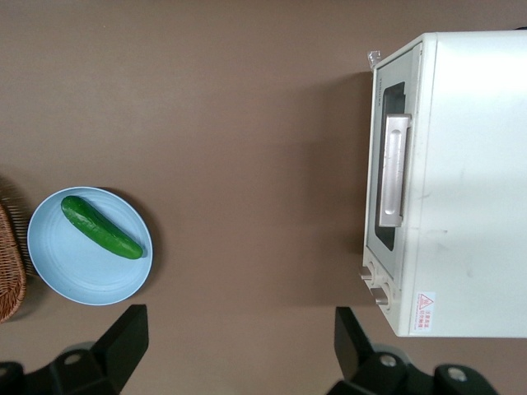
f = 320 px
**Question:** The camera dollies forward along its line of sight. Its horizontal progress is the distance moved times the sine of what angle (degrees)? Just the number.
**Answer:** 12

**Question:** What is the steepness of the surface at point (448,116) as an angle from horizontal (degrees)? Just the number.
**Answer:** 4

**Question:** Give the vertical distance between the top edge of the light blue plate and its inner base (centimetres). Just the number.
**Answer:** 1.6

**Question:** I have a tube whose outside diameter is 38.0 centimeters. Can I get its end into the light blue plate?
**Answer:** Nope

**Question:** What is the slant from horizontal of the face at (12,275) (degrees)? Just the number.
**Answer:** 8

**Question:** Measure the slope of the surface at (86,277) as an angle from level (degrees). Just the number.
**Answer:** 4

